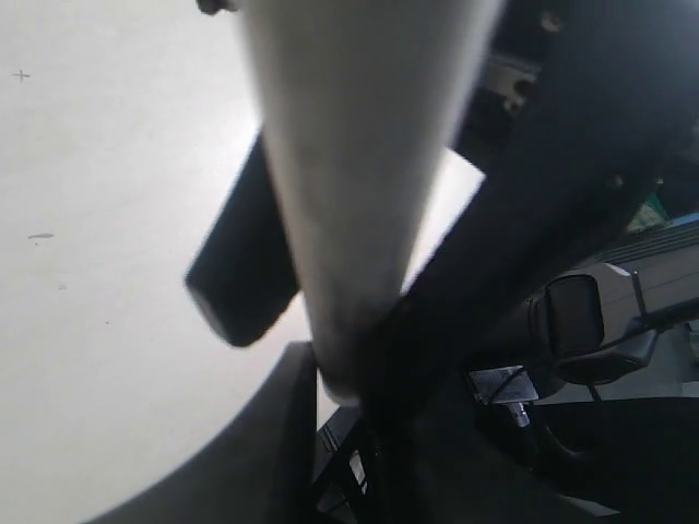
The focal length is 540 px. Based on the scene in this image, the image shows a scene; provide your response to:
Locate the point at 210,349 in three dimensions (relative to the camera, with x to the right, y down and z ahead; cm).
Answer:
(-9.6, 7.8, 37.6)

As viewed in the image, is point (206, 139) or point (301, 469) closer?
point (301, 469)

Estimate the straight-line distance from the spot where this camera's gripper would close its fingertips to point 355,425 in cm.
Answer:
47.6

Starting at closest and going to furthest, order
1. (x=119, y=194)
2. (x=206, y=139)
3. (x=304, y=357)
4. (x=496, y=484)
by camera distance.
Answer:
(x=496, y=484) → (x=304, y=357) → (x=119, y=194) → (x=206, y=139)

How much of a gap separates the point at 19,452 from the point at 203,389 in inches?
4.42

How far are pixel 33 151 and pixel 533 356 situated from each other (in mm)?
442

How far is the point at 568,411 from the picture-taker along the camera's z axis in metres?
0.577

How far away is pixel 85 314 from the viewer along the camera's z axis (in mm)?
322

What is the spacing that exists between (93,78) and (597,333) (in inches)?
18.01

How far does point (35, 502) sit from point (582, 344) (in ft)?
1.406

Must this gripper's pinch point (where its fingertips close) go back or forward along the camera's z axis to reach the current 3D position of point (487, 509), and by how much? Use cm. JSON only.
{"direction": "back", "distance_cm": 5.8}

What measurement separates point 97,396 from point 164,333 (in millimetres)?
56

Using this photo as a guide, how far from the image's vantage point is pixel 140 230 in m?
0.365

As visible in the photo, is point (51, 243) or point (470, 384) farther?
point (470, 384)

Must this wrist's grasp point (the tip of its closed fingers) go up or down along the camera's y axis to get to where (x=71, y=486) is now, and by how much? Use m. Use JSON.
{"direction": "down", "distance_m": 0.101}

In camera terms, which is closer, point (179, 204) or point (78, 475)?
point (78, 475)

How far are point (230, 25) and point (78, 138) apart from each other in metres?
0.205

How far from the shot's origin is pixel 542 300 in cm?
51.5

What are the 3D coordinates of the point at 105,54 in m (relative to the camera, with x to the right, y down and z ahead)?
(-0.174, -0.132, 0.389)

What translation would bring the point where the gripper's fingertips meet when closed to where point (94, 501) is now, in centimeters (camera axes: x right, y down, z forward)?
(-13.9, 11.2, 17.6)

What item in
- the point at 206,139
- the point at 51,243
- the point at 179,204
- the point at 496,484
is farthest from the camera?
the point at 206,139

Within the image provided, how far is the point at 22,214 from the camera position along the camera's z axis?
1.030 feet

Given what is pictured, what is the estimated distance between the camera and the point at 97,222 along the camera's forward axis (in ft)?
1.135

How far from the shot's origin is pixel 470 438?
0.263 feet

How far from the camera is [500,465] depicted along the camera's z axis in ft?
0.240

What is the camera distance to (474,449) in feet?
0.252

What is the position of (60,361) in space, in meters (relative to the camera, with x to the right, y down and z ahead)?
(-0.161, 0.070, 0.304)
